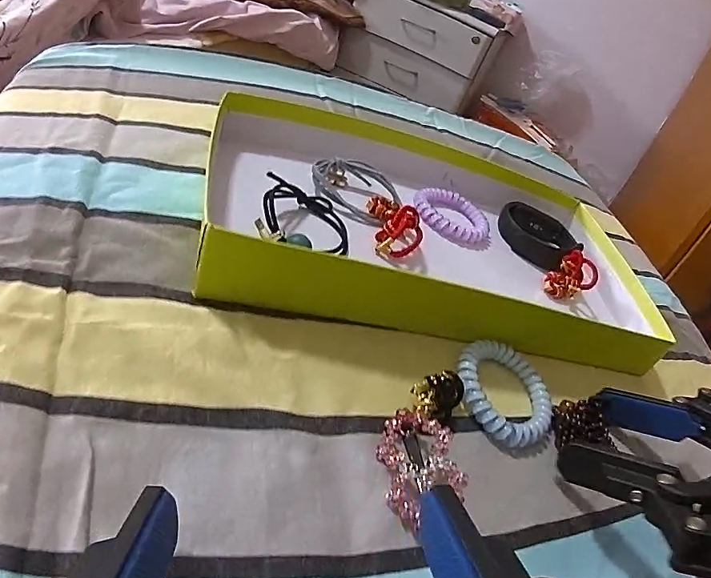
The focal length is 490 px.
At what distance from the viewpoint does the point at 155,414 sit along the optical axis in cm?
14.3

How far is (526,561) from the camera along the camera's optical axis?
15.2cm

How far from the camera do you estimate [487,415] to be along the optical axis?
0.190 meters

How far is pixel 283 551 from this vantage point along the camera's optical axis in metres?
0.126

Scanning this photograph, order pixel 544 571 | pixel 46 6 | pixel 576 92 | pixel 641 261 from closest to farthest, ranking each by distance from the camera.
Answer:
pixel 544 571
pixel 641 261
pixel 46 6
pixel 576 92

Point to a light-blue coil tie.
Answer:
(508, 399)

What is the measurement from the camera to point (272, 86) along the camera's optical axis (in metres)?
0.387

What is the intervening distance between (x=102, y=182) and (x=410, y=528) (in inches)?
8.13

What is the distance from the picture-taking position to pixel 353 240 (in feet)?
0.820

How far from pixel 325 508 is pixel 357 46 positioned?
1.392 m

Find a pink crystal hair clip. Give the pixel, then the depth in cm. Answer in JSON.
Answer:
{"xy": [416, 459], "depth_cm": 16.9}

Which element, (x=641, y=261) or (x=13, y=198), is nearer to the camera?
(x=13, y=198)

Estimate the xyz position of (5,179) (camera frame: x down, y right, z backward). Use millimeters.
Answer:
(-61, -166, -191)

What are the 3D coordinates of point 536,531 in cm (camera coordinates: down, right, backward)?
(9.0, 7.2, -16.4)

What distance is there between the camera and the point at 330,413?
0.170 m

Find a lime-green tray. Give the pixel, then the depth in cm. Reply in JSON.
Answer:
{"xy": [388, 303], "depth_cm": 20.0}

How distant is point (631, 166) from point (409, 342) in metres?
1.759

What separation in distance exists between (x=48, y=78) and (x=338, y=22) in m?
1.111

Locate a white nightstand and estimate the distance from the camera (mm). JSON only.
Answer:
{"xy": [428, 39], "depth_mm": 1222}

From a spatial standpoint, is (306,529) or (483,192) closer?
(306,529)

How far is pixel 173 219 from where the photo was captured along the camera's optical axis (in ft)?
0.704
